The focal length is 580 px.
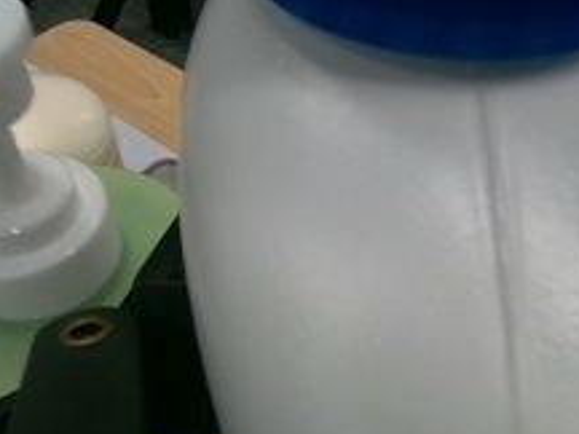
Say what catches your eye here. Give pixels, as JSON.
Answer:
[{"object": "white bottle", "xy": [465, 269]}]

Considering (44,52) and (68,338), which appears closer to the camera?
(68,338)

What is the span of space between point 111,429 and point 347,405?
0.081 feet

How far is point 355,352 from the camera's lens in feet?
0.20

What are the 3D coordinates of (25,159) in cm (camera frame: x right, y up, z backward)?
(-5.5, 1.2, -12.9)

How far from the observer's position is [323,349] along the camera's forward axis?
0.06 m

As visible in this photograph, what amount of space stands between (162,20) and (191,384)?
1.70m

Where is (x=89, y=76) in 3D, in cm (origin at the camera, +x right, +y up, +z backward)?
(-17.2, 12.3, -51.8)

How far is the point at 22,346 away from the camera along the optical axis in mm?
137

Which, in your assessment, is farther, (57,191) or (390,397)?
(57,191)

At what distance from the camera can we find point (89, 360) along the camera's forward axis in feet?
0.24

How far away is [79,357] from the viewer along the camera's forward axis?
75mm

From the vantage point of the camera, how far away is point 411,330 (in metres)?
0.06

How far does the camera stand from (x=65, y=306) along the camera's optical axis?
0.447 feet

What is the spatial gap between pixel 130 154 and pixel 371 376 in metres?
0.41

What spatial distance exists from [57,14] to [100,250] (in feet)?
5.59

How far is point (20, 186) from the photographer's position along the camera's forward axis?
0.12 m

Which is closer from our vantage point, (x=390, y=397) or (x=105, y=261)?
(x=390, y=397)
